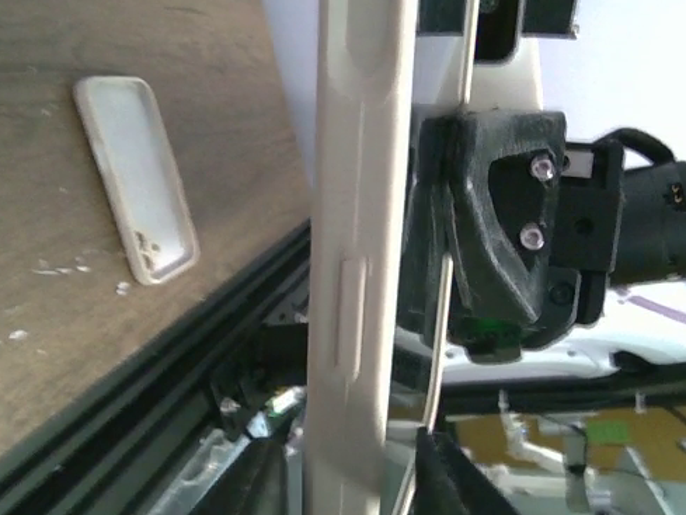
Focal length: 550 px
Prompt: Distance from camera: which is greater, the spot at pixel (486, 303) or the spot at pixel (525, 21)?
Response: the spot at pixel (525, 21)

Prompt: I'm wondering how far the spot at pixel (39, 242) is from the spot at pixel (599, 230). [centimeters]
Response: about 30.6 centimeters

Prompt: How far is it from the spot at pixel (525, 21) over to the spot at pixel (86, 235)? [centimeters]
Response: about 30.0 centimeters

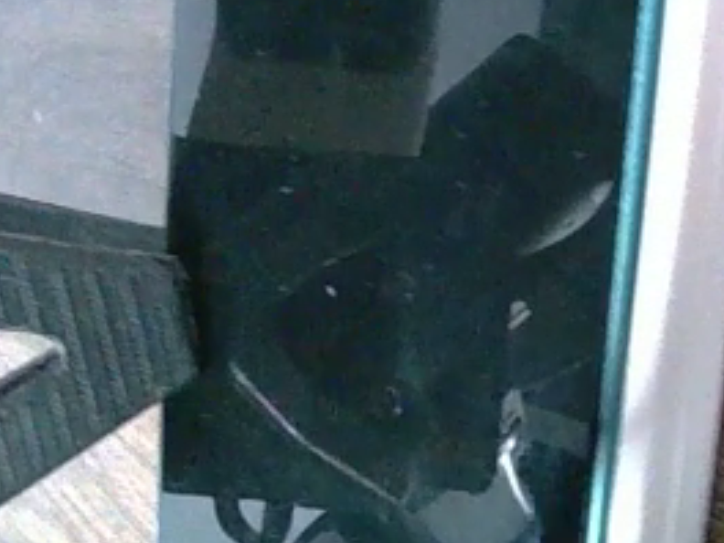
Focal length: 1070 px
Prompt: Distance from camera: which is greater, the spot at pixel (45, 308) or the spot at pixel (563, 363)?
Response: the spot at pixel (45, 308)

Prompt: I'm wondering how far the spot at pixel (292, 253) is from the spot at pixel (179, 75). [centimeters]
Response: about 3.0 centimeters

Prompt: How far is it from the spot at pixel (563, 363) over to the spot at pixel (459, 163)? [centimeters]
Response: about 2.2 centimeters

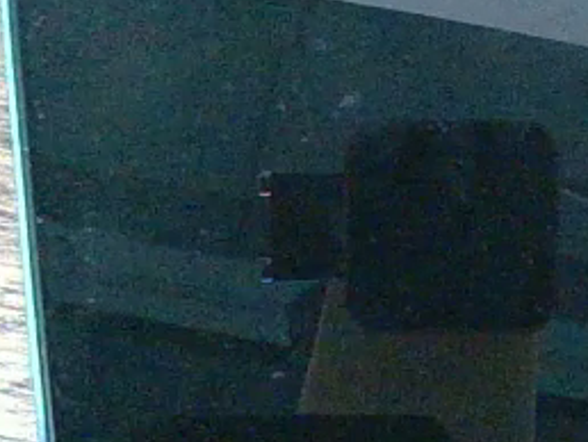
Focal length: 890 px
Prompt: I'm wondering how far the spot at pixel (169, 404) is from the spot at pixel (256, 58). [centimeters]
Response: about 3.6 centimeters

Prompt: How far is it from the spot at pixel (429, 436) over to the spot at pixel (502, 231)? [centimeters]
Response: about 2.2 centimeters

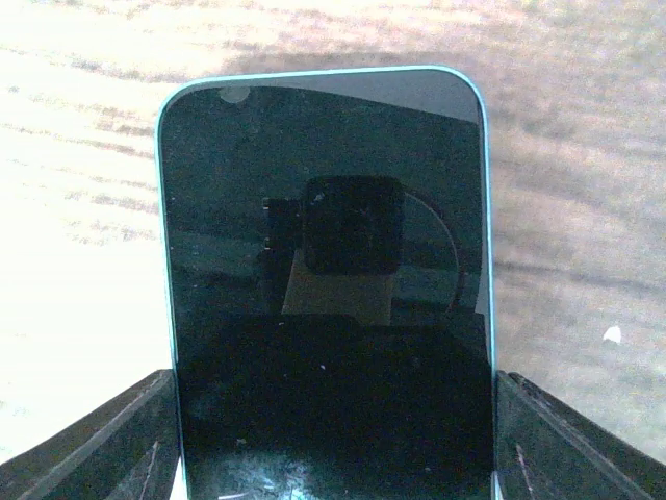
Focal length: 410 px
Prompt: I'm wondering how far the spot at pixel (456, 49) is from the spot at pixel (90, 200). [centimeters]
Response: about 9.7 centimeters

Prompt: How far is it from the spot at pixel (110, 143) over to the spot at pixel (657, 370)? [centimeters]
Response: about 14.5 centimeters

